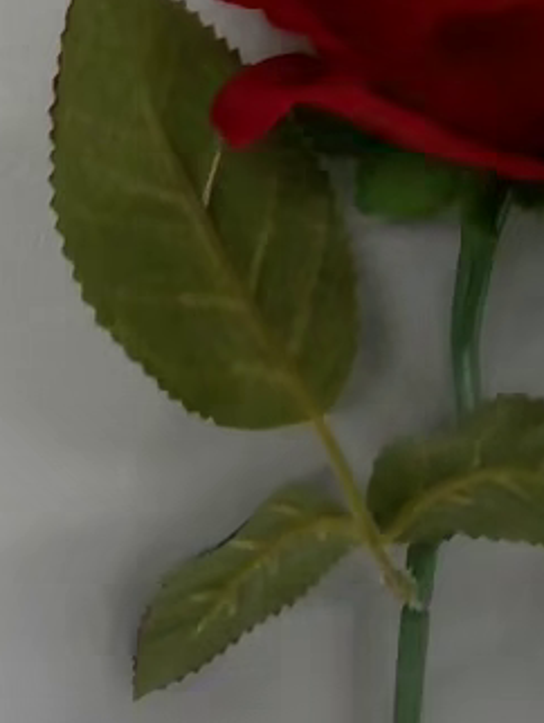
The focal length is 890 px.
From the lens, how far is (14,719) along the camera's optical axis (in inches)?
6.99

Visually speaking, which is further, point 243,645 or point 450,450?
point 243,645

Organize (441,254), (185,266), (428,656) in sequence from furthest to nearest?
(428,656) → (441,254) → (185,266)

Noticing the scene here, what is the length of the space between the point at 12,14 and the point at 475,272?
3.54 inches

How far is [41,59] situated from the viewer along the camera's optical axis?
0.137 meters

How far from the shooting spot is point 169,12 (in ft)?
0.349

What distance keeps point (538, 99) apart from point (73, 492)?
0.107 metres

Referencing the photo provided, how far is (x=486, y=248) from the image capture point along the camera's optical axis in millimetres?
154

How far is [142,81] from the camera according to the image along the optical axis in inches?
4.27

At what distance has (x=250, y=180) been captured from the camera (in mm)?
123

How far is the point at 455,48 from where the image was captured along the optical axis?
9.6cm

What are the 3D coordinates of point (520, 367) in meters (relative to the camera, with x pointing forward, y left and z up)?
(0.169, -0.046, -0.001)

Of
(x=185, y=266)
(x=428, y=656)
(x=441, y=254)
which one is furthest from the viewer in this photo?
(x=428, y=656)

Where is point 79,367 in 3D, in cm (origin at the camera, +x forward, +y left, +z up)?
(15.6, 3.4, -0.1)

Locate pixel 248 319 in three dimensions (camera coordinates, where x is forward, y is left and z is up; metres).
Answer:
(0.130, 0.004, 0.006)

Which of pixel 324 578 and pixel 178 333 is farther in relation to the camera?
pixel 324 578

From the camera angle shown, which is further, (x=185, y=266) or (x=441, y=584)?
(x=441, y=584)

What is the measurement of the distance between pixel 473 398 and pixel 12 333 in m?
0.085

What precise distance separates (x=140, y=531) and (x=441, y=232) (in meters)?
0.078

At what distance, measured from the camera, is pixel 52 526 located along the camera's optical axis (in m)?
0.165

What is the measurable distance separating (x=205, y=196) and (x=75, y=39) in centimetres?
2.8

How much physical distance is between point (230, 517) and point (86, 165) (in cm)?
8.1

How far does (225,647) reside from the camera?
0.174 m
